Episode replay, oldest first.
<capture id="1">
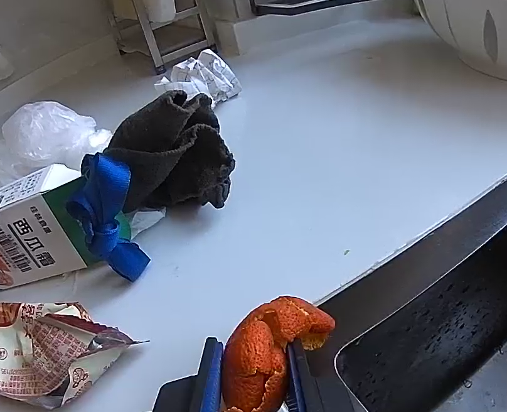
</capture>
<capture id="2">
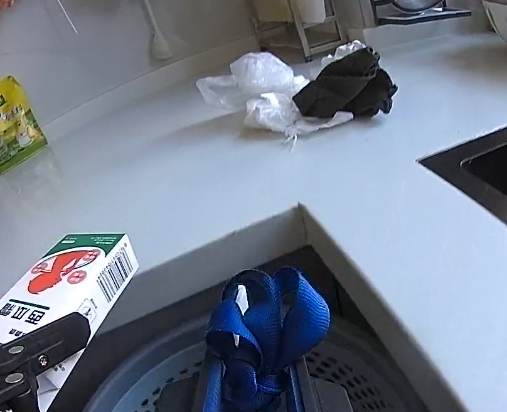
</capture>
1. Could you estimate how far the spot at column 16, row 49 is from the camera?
62.2 cm.
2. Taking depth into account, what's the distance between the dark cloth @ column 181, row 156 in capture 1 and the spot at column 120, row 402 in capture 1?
11.8 cm.
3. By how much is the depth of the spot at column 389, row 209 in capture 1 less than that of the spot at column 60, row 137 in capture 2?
53.4 cm.
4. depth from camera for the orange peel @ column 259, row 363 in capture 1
10.3 cm.
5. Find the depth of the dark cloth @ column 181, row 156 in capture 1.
19.1 cm.
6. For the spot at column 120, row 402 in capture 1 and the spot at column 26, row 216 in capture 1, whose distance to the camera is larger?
The spot at column 26, row 216 in capture 1.
